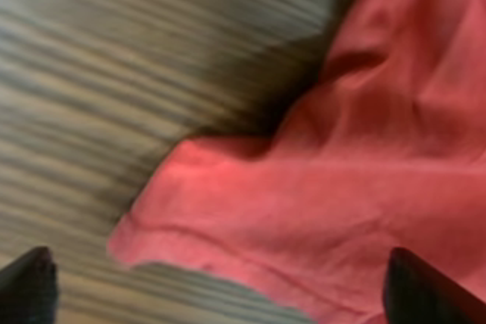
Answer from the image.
Is the red T-shirt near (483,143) less than 8 cm from where the fingers end?
A. No
B. Yes
A. No
